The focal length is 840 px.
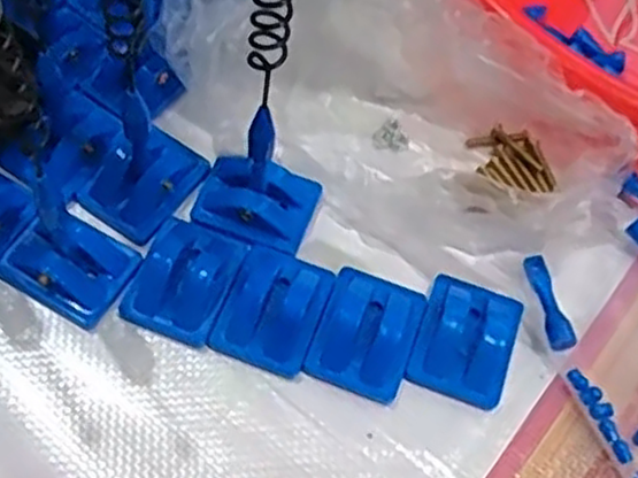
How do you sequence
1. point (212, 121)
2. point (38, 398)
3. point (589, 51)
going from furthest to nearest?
point (589, 51)
point (212, 121)
point (38, 398)

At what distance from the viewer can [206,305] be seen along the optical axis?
11.73 inches

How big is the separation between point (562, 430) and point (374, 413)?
2.60 inches

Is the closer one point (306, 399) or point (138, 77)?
point (306, 399)

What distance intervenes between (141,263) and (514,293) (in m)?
0.141

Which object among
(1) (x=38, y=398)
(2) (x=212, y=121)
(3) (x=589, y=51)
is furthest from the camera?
(3) (x=589, y=51)

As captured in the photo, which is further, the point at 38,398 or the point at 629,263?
the point at 629,263

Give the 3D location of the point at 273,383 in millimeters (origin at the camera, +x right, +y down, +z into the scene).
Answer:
(-16, 51, 296)

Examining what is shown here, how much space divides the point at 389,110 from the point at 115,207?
12.2 centimetres

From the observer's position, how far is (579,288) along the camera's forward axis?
1.075 ft

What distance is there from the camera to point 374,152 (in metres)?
0.349

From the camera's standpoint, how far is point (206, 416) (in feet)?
0.945

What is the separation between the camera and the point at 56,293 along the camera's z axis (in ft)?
0.980

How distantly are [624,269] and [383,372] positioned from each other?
0.109 meters

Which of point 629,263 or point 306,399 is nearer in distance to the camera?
point 306,399

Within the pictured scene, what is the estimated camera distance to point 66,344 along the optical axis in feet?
0.970

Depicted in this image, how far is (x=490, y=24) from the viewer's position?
316 mm

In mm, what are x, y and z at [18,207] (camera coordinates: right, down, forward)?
(-111, -12, 308)

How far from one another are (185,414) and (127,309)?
1.72 inches

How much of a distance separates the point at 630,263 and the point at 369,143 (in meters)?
0.114

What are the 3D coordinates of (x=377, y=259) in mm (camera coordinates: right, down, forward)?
(23, 8, 329)

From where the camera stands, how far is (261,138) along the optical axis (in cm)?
29.4

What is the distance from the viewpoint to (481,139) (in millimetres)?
357
